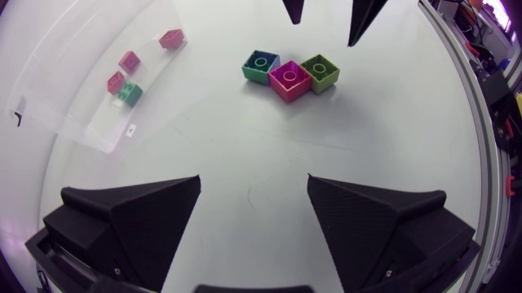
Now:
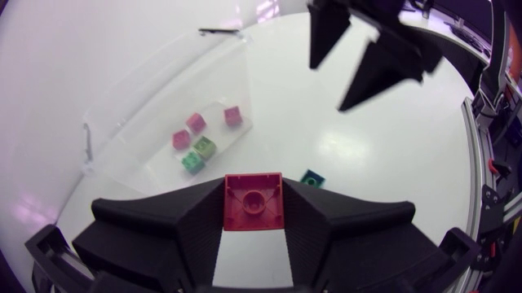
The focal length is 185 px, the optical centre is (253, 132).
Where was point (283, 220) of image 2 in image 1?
on the gripper
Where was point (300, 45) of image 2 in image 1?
out of view
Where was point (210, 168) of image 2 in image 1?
[148, 93]
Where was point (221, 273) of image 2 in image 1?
hidden
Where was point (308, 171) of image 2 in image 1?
[255, 51]
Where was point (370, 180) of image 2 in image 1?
[336, 54]
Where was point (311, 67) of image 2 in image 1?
out of view
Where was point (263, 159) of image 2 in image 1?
[201, 65]
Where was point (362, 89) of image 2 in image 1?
moved
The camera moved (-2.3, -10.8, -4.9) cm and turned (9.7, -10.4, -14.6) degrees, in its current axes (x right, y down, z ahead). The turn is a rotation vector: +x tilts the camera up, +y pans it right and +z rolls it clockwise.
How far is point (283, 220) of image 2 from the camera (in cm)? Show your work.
In image 1: it moves with the camera, so can't triangulate
Depth ≈ 8.9 cm
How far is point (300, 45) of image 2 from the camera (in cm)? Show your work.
In image 1: out of view, so can't triangulate
Depth ≈ 54.1 cm
